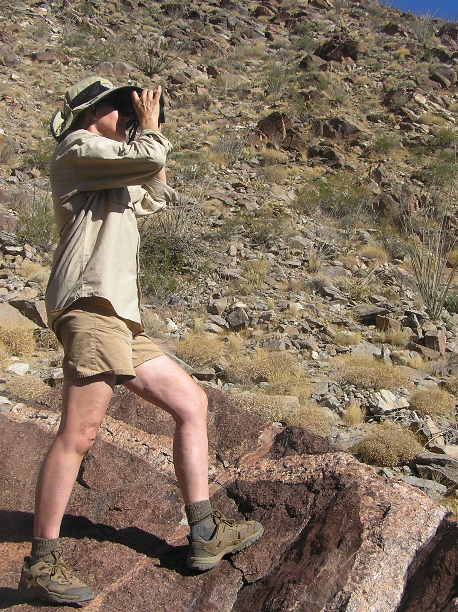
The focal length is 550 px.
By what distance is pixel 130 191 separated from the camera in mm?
2184

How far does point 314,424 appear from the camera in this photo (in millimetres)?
4027

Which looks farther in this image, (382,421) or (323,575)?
(382,421)

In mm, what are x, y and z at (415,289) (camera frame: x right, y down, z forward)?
(3112, -271, 9025)

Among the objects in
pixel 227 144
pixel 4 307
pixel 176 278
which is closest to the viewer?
pixel 4 307

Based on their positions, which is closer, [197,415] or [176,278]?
[197,415]

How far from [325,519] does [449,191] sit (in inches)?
442

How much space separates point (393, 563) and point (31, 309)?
196 inches

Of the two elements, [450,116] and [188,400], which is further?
[450,116]

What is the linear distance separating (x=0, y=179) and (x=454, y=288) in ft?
28.4

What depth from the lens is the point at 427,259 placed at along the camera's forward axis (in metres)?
9.52

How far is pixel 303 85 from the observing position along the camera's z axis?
61.0ft

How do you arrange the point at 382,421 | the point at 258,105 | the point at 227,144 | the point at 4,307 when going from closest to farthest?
the point at 382,421 → the point at 4,307 → the point at 227,144 → the point at 258,105

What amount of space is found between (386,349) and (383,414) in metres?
1.93

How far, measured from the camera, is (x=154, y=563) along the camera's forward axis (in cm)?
210

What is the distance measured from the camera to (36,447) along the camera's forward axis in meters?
2.85

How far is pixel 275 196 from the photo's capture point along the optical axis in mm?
11989

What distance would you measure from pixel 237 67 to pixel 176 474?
20518 millimetres

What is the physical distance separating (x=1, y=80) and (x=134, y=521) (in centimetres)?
1627

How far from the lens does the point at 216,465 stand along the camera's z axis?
2.82 meters

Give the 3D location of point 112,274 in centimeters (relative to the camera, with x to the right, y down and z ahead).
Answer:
(-40, -11, 191)

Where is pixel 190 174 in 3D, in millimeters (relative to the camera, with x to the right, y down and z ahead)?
(-810, -2781, 11629)

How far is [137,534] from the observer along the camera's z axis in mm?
2323
